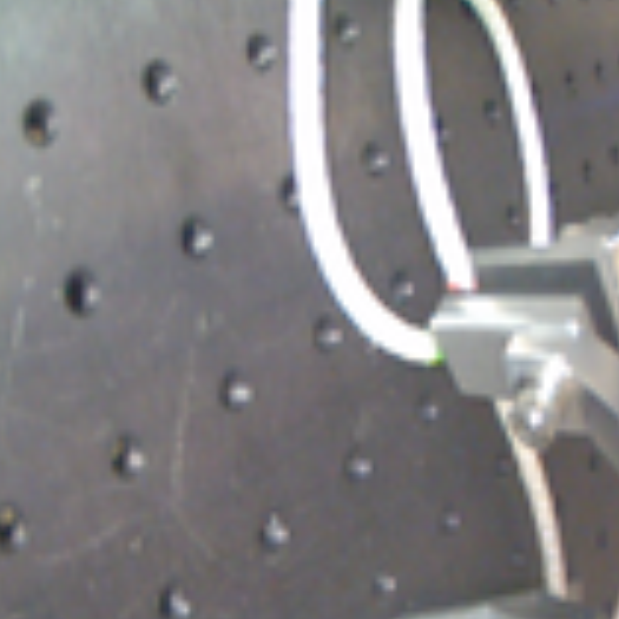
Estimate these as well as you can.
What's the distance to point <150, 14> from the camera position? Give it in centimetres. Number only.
11.6
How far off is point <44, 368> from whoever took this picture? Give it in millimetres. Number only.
103
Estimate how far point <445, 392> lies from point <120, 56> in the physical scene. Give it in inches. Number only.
4.0
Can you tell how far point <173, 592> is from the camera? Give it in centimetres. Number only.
11.8
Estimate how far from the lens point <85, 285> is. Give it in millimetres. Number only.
113
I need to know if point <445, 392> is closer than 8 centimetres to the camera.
no
